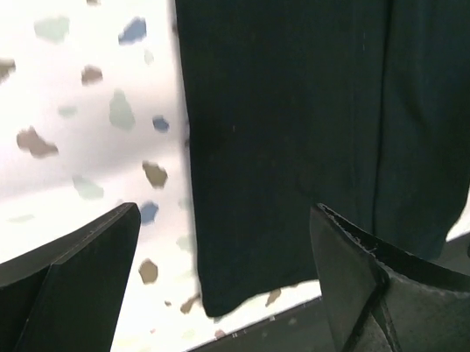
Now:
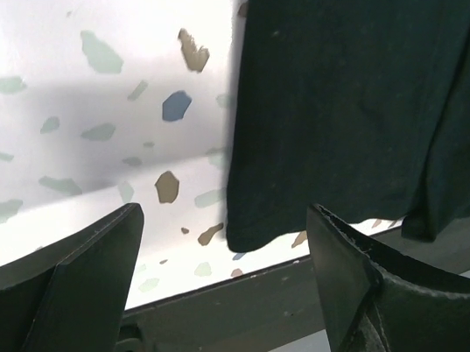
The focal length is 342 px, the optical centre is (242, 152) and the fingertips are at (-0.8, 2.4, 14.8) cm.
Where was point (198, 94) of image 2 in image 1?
[163, 204]
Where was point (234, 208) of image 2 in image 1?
[205, 280]
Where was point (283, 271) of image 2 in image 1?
[261, 329]
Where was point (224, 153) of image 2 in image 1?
[191, 239]
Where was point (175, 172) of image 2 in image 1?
[153, 259]
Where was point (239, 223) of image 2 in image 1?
[211, 291]
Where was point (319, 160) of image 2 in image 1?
[271, 235]
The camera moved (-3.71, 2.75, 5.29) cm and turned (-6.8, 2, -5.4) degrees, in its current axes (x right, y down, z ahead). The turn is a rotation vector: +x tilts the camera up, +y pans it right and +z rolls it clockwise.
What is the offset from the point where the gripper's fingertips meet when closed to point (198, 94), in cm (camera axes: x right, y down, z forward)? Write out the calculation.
Match in image 1: (163, 204)
Lens distortion: small
Without the rotation = (163, 204) rotated by (6.8, -2, 5.4) degrees = (149, 155)
Shift in y = 155 - 94 = 61 px
Pixels from centre = 155 - 152 = 3 px
Depth = (focal length · move down - pixels from centre · move ahead) / shift = (342 · 2.75 - 3 · 5.29) / 61 = (940.5 - 15.87) / 61 = 924.63 / 61 = 15.2 cm
Right of the camera = (x - centre x) · depth / focal length = (198 - 242) · 15.2 / 342 = -2.0 cm
Down from the camera = (y - centre y) · depth / focal length = (94 - 152) · 15.2 / 342 = -2.6 cm
Offset = (right, down, depth) - fingertips = (-2.0, -2.6, 15.2) - (-0.8, 2.4, 14.8) = (-1.2, -5.0, 0.4) cm
Is that point where the fingertips would close? no
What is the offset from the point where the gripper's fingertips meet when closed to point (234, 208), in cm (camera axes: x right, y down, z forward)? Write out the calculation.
Match in image 1: (205, 280)
Lens distortion: small
Without the rotation = (205, 280) rotated by (6.8, -2, 5.4) degrees = (185, 232)
Shift in x = 185 - 234 = -49 px
Pixels from centre = 185 - 242 = -57 px
Depth = (focal length · move right - pixels from centre · move ahead) / shift = (342 · (-3.71) - (-57) · 5.29) / (-49) = (-1268.82 - (-301.53)) / (-49) = -967.29 / (-49) = 19.7 cm
Right of the camera = (x - centre x) · depth / focal length = (234 - 242) · 19.7 / 342 = -0.5 cm
Down from the camera = (y - centre y) · depth / focal length = (208 - 152) · 19.7 / 342 = 3.2 cm
Offset = (right, down, depth) - fingertips = (-0.5, 3.2, 19.7) - (-0.8, 2.4, 14.8) = (0.3, 0.8, 4.9) cm
Is that point where the fingertips would close? no
